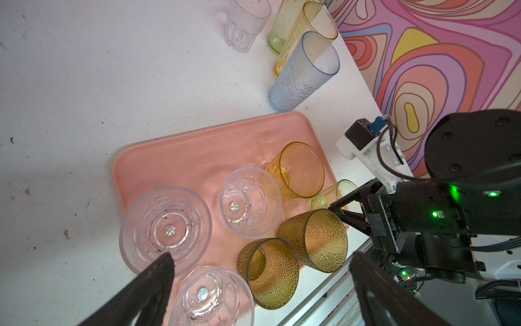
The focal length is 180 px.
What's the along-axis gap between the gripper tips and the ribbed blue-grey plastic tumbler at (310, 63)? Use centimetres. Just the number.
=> 26.2
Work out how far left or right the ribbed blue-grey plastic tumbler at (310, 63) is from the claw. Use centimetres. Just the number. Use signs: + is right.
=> +7.8
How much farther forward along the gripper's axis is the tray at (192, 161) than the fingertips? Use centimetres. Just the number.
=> 20.4
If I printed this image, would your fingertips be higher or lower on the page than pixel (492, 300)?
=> higher
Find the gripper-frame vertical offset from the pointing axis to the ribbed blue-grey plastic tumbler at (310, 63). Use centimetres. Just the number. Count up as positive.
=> +8.4
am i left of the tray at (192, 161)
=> no
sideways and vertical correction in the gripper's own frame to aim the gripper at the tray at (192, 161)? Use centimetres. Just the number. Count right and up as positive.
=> -11.3, -4.9
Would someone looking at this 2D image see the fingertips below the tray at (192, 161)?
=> yes
